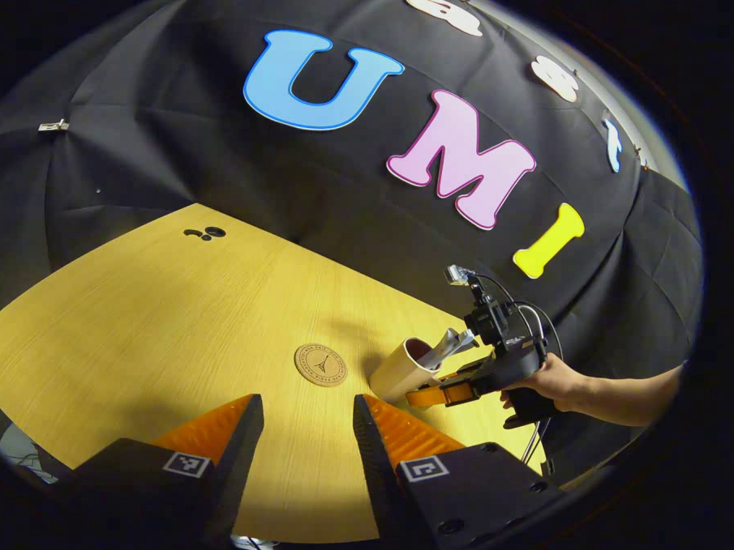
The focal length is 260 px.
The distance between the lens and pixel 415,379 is 34.7 centimeters.
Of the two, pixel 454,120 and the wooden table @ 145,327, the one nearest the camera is the wooden table @ 145,327.
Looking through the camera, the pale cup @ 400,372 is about 35.7 centimeters away.
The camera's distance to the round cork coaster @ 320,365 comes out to 36.5 centimeters.
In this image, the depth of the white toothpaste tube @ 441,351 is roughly 34.5 centimeters.
